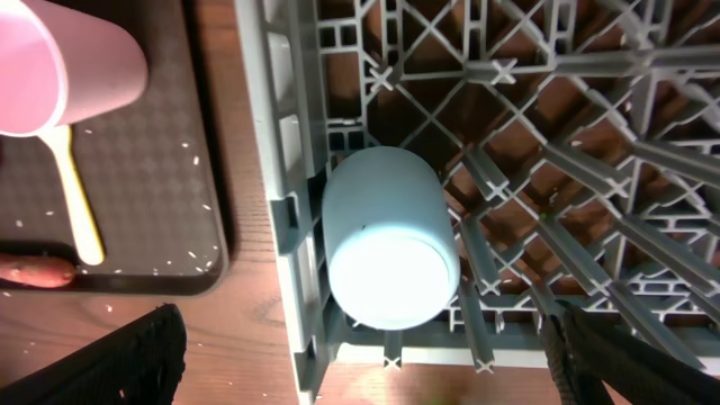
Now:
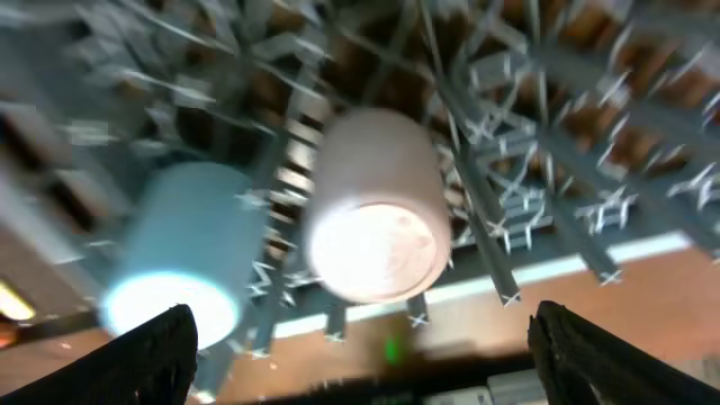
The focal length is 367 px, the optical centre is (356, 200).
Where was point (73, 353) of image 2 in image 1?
[111, 320]
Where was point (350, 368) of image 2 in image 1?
out of view
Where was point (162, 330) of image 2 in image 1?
on the gripper
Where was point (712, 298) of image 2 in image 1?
out of view
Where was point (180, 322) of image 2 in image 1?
on the gripper
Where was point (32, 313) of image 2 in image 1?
[99, 261]
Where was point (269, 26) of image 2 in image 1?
[505, 51]
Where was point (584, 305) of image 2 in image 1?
out of view
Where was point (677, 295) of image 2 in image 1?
out of view
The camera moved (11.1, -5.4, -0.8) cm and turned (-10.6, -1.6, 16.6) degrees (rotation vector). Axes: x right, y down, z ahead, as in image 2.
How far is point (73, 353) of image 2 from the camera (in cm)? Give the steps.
In image 1: (111, 320)
Lens distortion: small
Without the rotation = (111, 320) rotated by (10.6, 1.6, -16.6) degrees = (170, 306)
Parallax in x = 170 - 73 = 97 px
Pixels from centre = 170 - 356 = -186 px
Depth = (focal length × move right - pixels from centre × move ahead) / parallax = (367 × 11.1 - (-186) × (-0.8)) / 97 = (4073.7 - 148.8) / 97 = 3924.9 / 97 = 40.5 cm
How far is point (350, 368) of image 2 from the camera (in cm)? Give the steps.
In image 1: out of view, so can't triangulate
Depth by eye ≈ 39.7 cm
